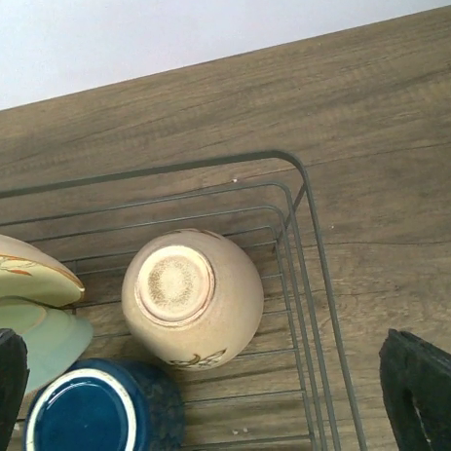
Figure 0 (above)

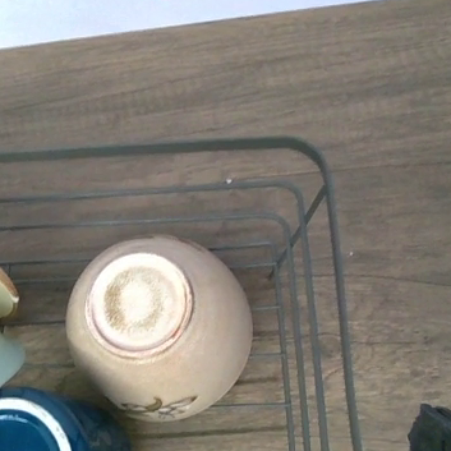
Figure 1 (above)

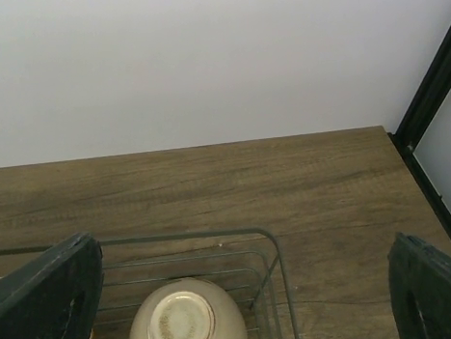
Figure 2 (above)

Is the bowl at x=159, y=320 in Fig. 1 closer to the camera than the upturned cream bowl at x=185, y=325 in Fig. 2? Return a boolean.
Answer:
true
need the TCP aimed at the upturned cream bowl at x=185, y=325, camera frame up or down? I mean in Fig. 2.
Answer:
down
